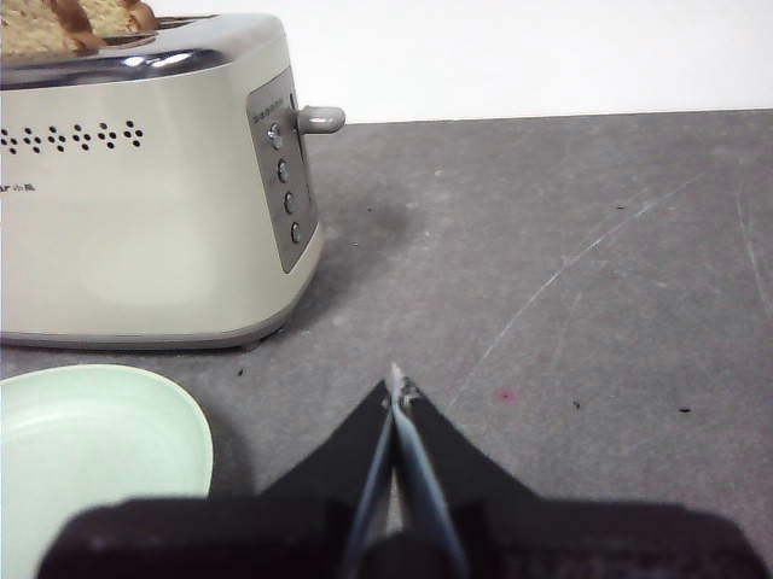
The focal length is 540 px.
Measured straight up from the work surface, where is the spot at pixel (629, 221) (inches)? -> Approx. 0.0 in
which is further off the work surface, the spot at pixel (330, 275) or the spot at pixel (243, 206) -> The spot at pixel (243, 206)
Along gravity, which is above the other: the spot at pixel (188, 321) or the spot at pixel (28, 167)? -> The spot at pixel (28, 167)
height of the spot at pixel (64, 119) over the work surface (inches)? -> Approx. 6.2 in
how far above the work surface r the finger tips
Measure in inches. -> Approx. 4.9 in
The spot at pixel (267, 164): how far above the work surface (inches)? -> Approx. 4.5 in
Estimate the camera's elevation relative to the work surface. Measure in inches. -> Approx. 8.6 in
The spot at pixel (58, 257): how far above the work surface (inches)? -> Approx. 3.2 in
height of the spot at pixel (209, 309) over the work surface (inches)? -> Approx. 1.7 in
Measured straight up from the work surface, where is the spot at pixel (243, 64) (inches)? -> Approx. 6.7 in
